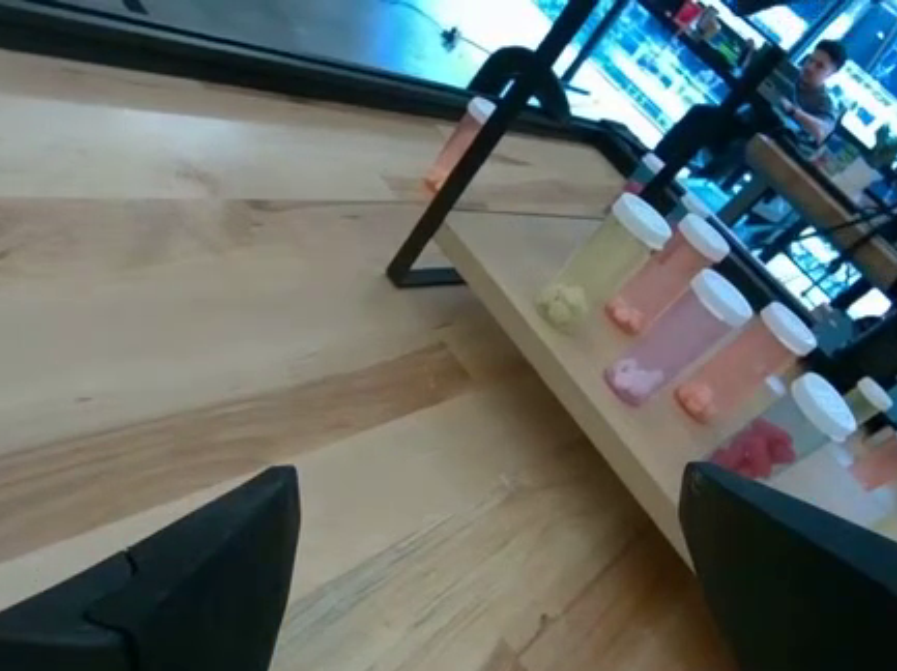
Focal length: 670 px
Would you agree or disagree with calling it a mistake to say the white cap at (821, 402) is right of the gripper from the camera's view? disagree
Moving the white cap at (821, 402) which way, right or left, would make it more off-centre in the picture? right
